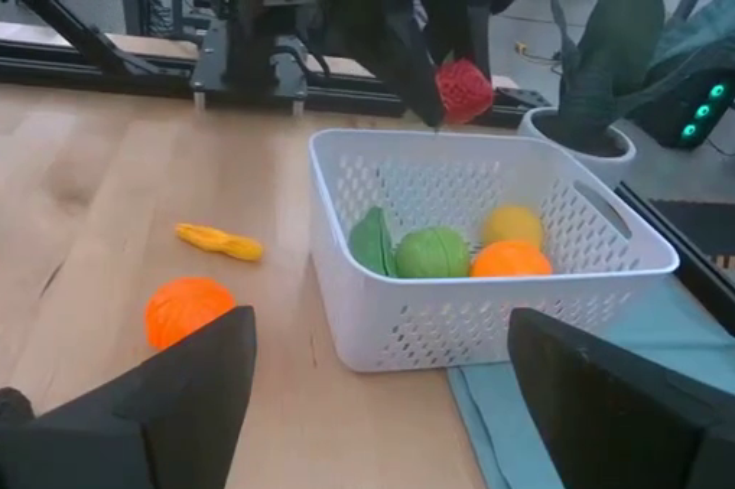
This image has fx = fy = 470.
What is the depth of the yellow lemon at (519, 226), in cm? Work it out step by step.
Physical size ≈ 4.1 cm
Endpoints: (484, 225), (542, 228)
Size in pixels = √((542 - 484)² + (228 - 225)²) = 58 px
Distance = focal length · physical size / size in pixels = 470 · 4.1 / 58 = 33.2 cm
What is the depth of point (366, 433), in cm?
25.0
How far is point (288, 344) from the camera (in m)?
0.29
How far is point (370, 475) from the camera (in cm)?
23.3
